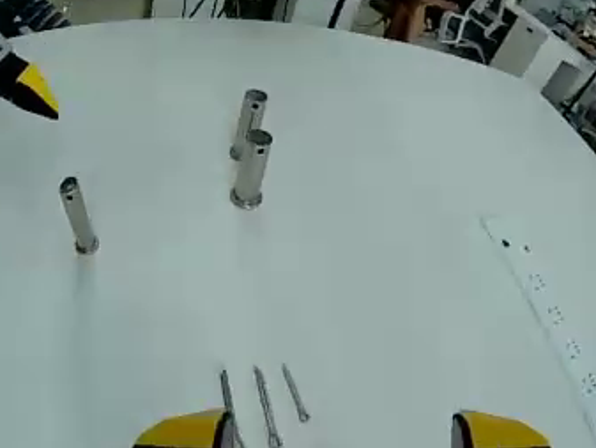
Order the point at (147, 179) and the point at (501, 234) by distance to the camera: which is closest?

Going with the point at (147, 179).

What's the spatial distance between the point at (363, 204) and the point at (458, 59)?

roughly 604 mm

Tell me how far into the scene the point at (324, 209) sits, measured from the camera.

315 mm, roughly.

Who's farther from the camera here, the point at (503, 112) or the point at (458, 59)?

The point at (458, 59) is the more distant one.

From the camera, how far is the point at (363, 204)?

Around 333 mm.

What's the z-distance of the point at (556, 170) from the camera?

The camera is 526 mm from the point at (556, 170).

